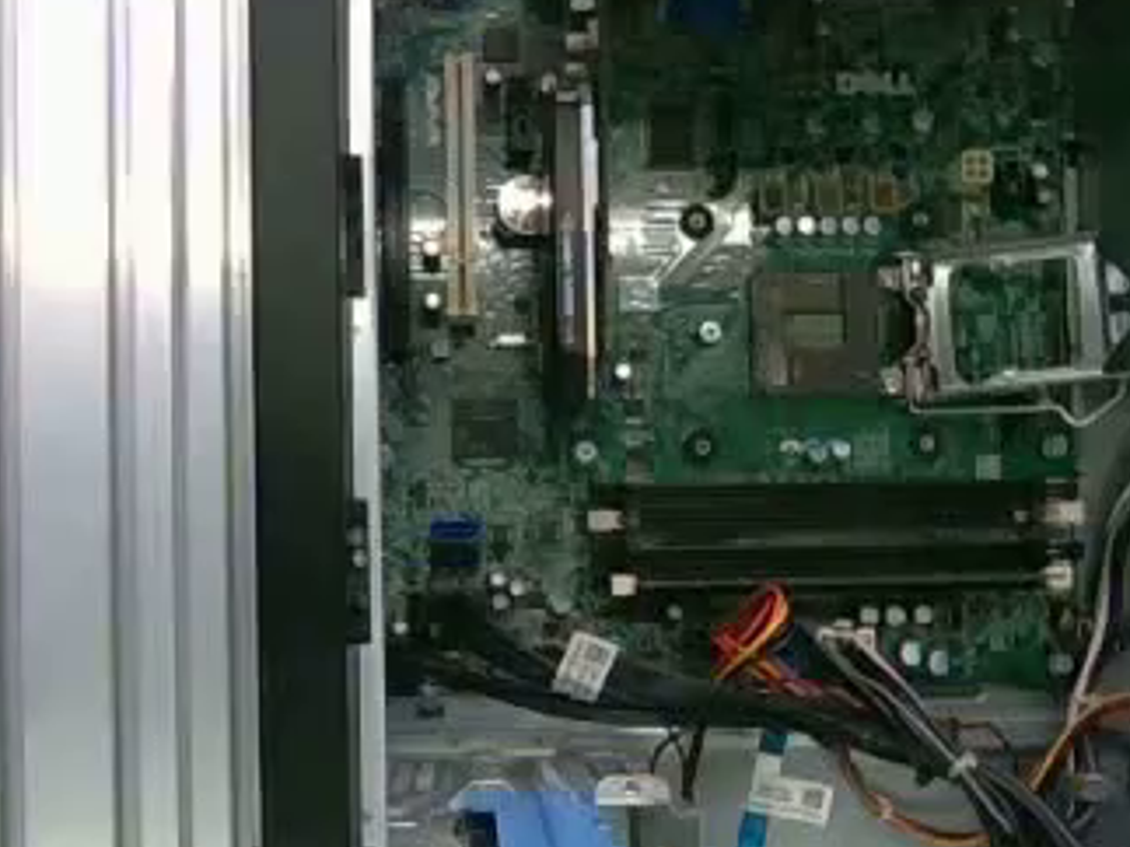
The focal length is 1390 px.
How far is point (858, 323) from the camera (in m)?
0.458
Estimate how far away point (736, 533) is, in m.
0.449
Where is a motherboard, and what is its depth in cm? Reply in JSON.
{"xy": [746, 288], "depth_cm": 46.0}
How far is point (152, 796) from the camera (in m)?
0.472
